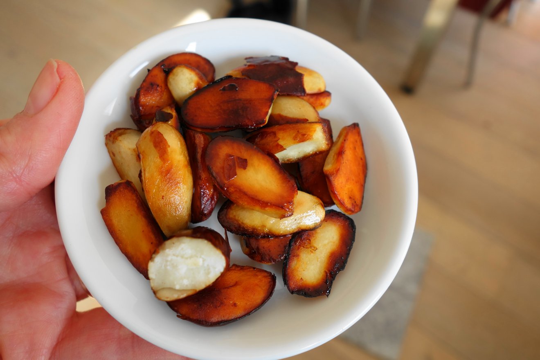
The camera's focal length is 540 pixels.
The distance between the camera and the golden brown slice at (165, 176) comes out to 155mm.
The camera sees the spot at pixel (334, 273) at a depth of 164mm.
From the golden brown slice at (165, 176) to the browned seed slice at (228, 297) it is 39mm.
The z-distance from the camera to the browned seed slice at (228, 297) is 155mm.
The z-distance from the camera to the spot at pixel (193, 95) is 166mm.
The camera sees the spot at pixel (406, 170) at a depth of 168mm.
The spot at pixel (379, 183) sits 174mm from the camera.
